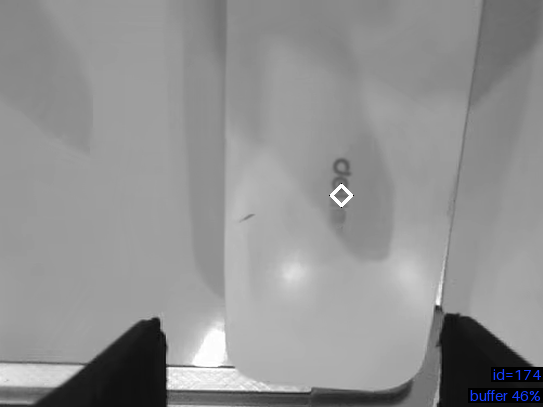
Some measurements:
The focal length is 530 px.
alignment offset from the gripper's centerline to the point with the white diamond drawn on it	0.5 inches to the right / 0.9 inches up.
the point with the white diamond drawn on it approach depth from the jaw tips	1.6 inches.
